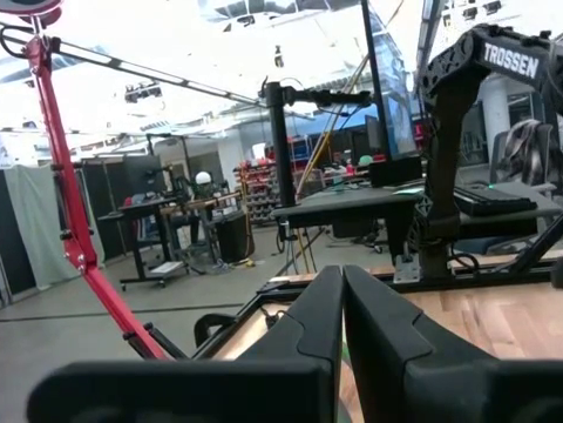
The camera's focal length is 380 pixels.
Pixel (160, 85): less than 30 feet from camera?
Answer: Yes
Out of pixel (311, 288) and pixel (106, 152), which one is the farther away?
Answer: Pixel (106, 152)
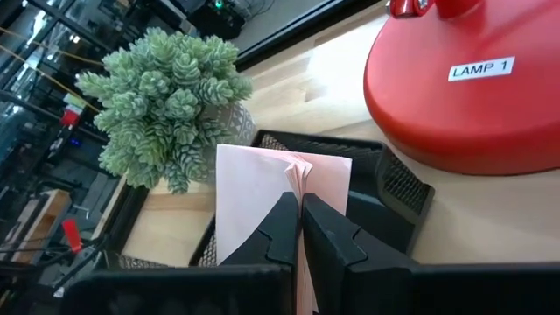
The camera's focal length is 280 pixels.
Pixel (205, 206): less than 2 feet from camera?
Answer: Yes
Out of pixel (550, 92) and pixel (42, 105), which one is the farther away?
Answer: Pixel (42, 105)
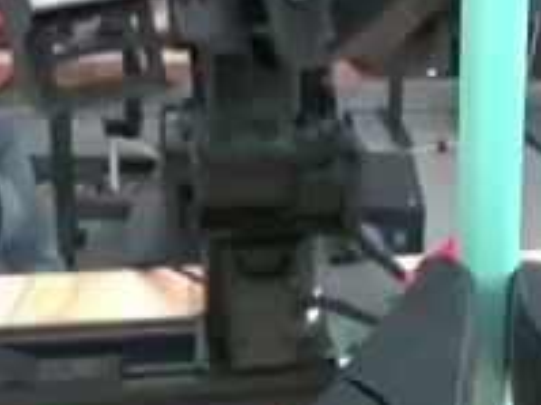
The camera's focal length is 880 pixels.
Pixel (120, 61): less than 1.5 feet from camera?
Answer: Yes
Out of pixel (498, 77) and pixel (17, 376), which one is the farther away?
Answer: Pixel (17, 376)
